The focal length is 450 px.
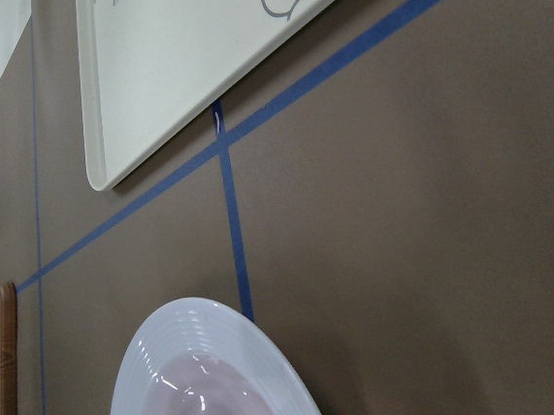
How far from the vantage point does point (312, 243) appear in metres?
0.232

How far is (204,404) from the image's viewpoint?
0.266 meters

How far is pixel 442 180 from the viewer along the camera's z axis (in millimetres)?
183

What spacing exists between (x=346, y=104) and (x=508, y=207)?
0.301ft

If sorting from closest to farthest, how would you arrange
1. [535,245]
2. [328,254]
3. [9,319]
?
1. [535,245]
2. [328,254]
3. [9,319]

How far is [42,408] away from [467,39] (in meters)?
0.589

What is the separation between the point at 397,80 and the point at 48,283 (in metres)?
0.493

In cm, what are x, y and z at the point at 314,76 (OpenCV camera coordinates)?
(2.0, -6.9, 23.8)

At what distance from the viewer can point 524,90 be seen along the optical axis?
0.162 meters

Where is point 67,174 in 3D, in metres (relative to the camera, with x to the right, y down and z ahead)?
(-0.240, -0.038, 0.513)

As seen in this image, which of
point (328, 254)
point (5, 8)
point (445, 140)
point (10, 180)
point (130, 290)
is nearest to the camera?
point (445, 140)

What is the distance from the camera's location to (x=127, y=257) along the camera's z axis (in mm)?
388

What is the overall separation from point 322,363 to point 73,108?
16.89 inches

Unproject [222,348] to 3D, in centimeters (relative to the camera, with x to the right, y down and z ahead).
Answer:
(-2.8, 7.2, 22.9)

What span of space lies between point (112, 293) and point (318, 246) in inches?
10.01

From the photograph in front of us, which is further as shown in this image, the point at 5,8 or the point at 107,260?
the point at 5,8

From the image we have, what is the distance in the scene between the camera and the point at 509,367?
0.522 feet

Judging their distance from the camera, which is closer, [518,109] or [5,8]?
[518,109]

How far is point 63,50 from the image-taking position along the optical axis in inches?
21.56

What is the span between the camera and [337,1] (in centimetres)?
23.0

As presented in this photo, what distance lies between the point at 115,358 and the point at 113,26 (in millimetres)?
312

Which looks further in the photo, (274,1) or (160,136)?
(160,136)

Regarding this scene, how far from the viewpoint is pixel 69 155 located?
0.511 metres
